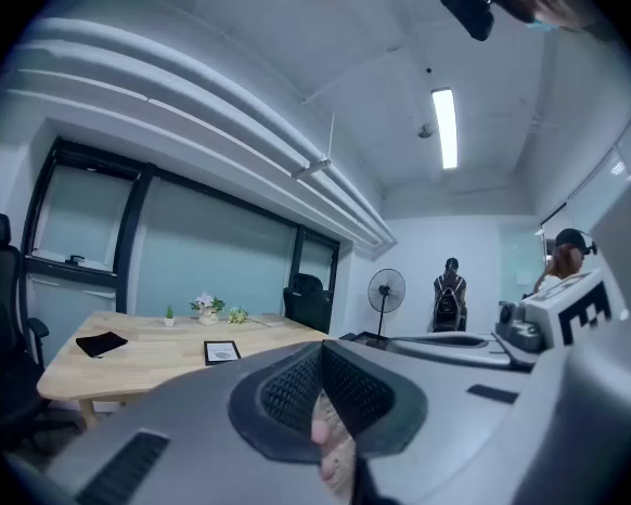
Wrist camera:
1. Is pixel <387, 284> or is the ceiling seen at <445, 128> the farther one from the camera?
Pixel <387, 284> sits farther back.
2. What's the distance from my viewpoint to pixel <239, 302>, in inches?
60in or so.
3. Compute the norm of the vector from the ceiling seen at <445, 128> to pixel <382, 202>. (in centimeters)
I'd say 214cm.
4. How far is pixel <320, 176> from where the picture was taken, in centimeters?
That's 142cm.
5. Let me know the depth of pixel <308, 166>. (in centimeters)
About 127cm.
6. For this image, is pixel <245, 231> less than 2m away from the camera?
yes
